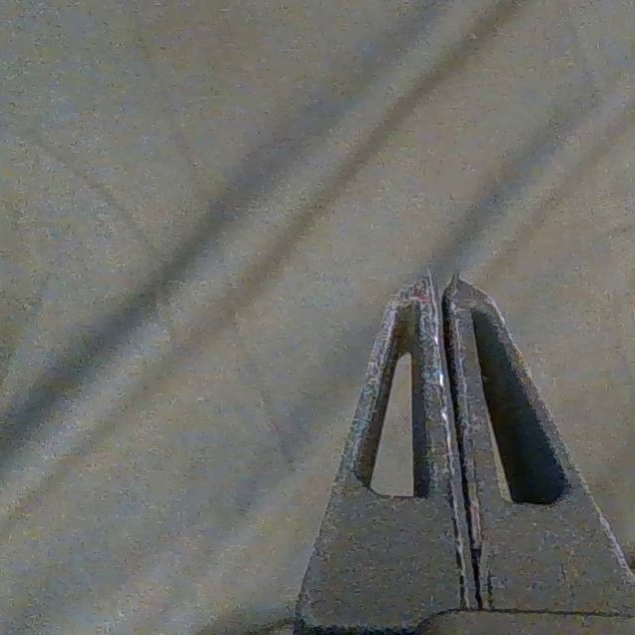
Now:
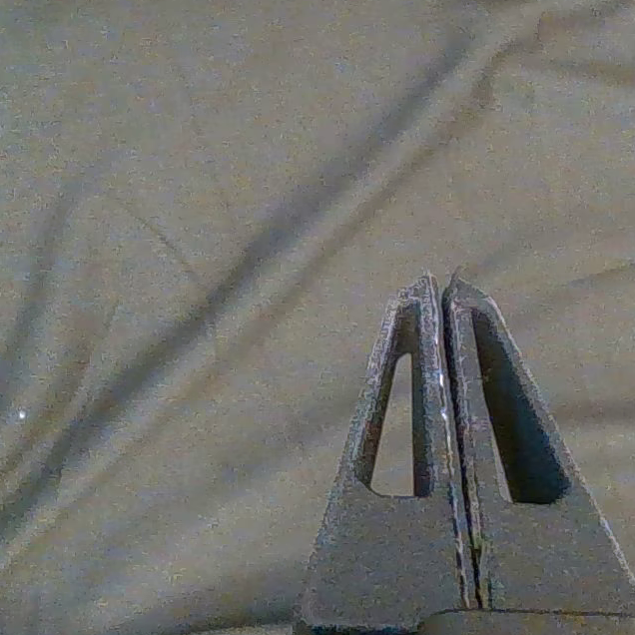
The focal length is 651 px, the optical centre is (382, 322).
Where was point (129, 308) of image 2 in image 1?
[61, 282]
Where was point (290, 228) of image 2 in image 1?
[265, 177]
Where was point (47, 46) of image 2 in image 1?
out of view
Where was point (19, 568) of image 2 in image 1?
out of view
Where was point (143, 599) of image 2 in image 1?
out of view
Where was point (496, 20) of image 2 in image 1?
out of view
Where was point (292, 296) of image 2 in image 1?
[270, 263]
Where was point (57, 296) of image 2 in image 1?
out of view
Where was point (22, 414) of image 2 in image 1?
out of view
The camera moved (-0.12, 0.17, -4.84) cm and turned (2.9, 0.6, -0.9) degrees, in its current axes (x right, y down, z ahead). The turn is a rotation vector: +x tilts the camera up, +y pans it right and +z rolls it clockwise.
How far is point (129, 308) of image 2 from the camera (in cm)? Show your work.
In image 1: (61, 282)
Lens distortion: small
Corrected for the turn = (61, 282) rotated by (-2.9, -0.6, 0.9) degrees = (54, 310)
Shift in x = 54 − 129 = -75 px
Pixels from centre = 54 − 382 = -328 px
Depth = (focal length × move right − pixels from centre × move ahead) ÷ shift = (651 × (-0.12) − (-328) × (-4.84)) ÷ (-75) = (-78.12 − 1587.52) ÷ (-75) = -1665.64 ÷ (-75) = 22.2 cm
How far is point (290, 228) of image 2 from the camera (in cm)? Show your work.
In image 1: (265, 177)
Lens distortion: small
Corrected for the turn = (265, 177) rotated by (-2.9, -0.6, 0.9) degrees = (261, 209)
Shift in x = 261 − 290 = -29 px
Pixels from centre = 261 − 382 = -121 px
Depth = (focal length × move right − pixels from centre × move ahead) ÷ shift = (651 × (-0.12) − (-121) × (-4.84)) ÷ (-29) = (-78.12 − 585.64) ÷ (-29) = -663.76 ÷ (-29) = 22.9 cm
